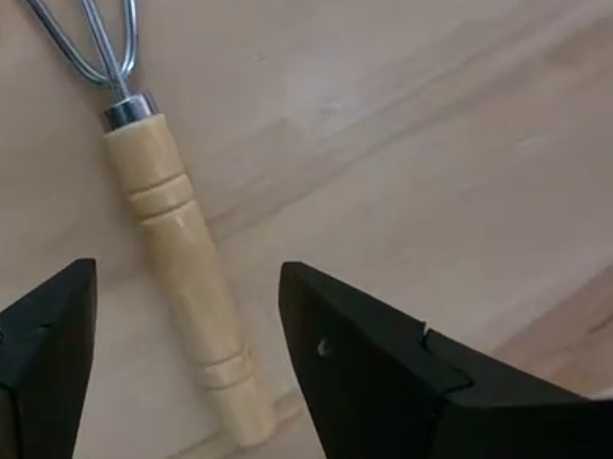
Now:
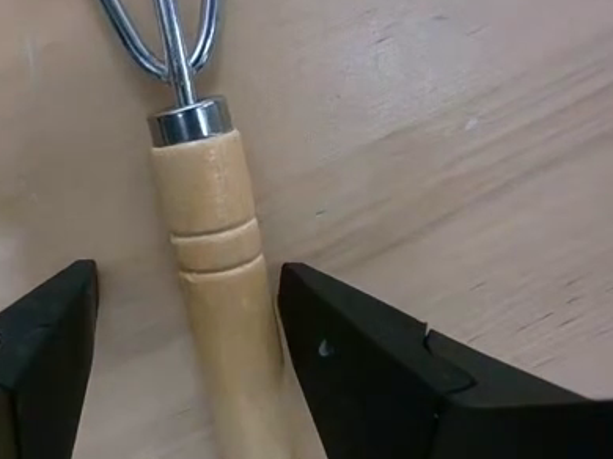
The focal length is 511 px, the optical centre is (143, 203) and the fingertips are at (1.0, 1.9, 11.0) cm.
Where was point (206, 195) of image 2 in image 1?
[148, 160]
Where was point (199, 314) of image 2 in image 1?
[156, 253]
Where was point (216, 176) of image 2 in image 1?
[152, 146]
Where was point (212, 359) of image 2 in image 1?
[171, 287]
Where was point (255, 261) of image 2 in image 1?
[189, 204]
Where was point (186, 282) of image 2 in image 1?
[143, 227]
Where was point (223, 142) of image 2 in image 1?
[154, 121]
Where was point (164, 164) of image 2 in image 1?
[113, 144]
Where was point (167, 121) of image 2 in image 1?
[111, 113]
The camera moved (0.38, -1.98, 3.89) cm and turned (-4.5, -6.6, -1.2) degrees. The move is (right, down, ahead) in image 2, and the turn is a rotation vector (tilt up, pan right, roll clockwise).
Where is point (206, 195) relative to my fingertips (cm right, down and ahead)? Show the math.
In image 1: (148, 160)
Lens distortion: small
Corrected for the turn = (148, 160) rotated by (4.5, 6.6, 1.2) degrees = (209, 119)
Shift in y = 119 - 195 = -76 px
Pixels from centre = 119 - 203 = -84 px
Depth = (focal length * move down - pixels from centre * move ahead) / shift = (511 * (-1.98) - (-84) * 3.89) / (-76) = (-1011.78 - (-326.76)) / (-76) = -685.02 / (-76) = 9.0 cm
Right of the camera = (x - centre x) * depth / focal length = (206 - 143) * 9.0 / 511 = 1.1 cm
Down from the camera = (y - centre y) * depth / focal length = (195 - 203) * 9.0 / 511 = -0.1 cm
From the fingertips = (right, down, depth) - fingertips = (1.1, -0.1, 9.0) - (1.0, 1.9, 11.0) = (0.1, -2.0, -2.0) cm
Between the fingers? no
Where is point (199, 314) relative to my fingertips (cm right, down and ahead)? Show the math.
In image 1: (156, 253)
Lens distortion: small
Corrected for the turn = (156, 253) rotated by (4.5, 6.6, 1.2) degrees = (215, 214)
Shift in y = 214 - 314 = -100 px
Pixels from centre = 214 - 203 = 11 px
Depth = (focal length * move down - pixels from centre * move ahead) / shift = (511 * (-1.98) - 11 * 3.89) / (-100) = (-1011.78 - 42.79) / (-100) = -1054.57 / (-100) = 10.5 cm
Right of the camera = (x - centre x) * depth / focal length = (199 - 143) * 10.5 / 511 = 1.2 cm
Down from the camera = (y - centre y) * depth / focal length = (314 - 203) * 10.5 / 511 = 2.3 cm
From the fingertips = (right, down, depth) - fingertips = (1.2, 2.3, 10.5) - (1.0, 1.9, 11.0) = (0.2, 0.4, -0.5) cm
Between the fingers? yes
